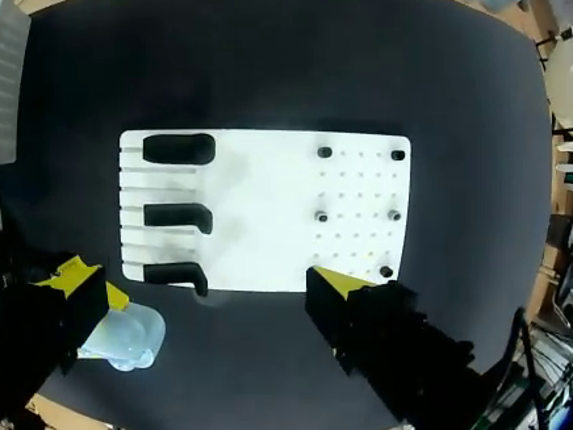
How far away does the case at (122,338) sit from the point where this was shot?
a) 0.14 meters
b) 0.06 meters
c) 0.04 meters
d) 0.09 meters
d)
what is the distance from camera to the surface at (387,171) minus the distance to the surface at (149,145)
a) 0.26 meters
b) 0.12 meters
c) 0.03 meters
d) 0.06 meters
d)
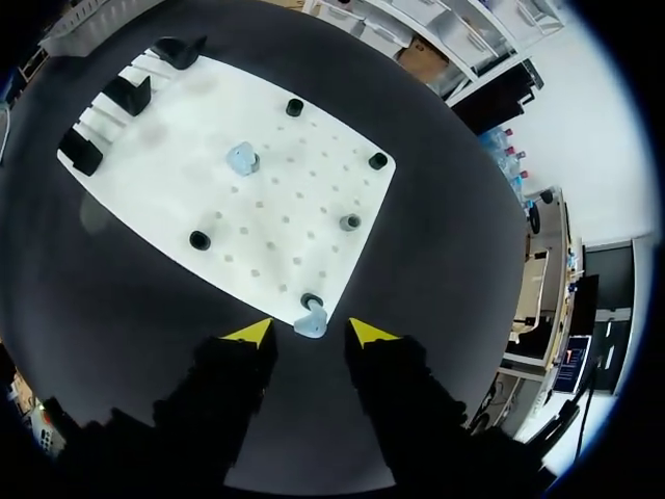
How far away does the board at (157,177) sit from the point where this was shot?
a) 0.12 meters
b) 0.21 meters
a)
